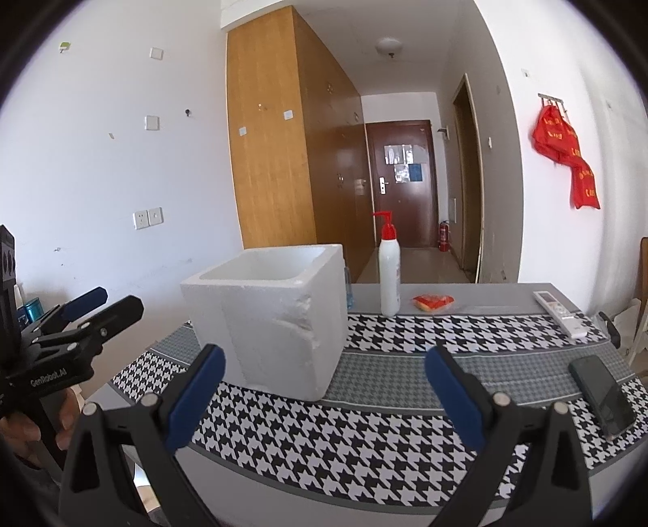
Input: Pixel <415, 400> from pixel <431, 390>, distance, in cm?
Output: 2.8 centimetres
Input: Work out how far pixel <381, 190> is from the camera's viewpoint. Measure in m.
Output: 3.654 metres
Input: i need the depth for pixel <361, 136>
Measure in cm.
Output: 311.1 centimetres
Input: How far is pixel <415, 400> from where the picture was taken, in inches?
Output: 10.3 inches
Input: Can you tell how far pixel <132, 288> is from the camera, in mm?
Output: 931 millimetres
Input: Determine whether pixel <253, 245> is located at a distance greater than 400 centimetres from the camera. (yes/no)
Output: no
